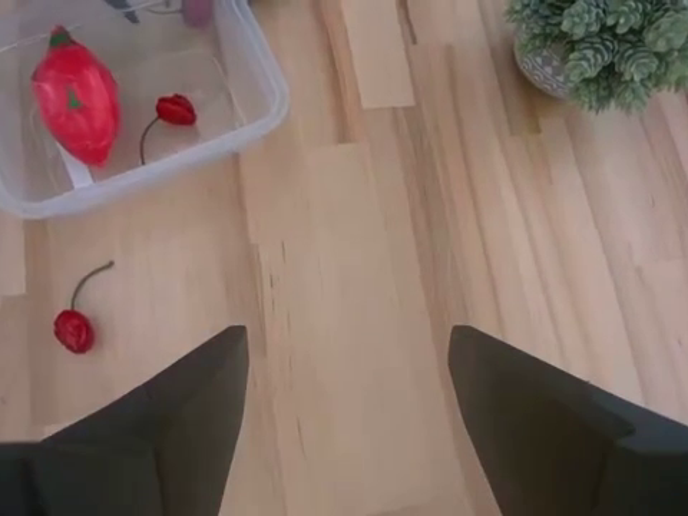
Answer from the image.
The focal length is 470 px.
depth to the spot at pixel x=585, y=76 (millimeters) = 281
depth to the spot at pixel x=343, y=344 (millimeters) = 303
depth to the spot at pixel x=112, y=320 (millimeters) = 276
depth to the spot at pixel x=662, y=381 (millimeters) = 352
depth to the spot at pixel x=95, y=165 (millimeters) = 276
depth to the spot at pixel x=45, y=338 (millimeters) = 266
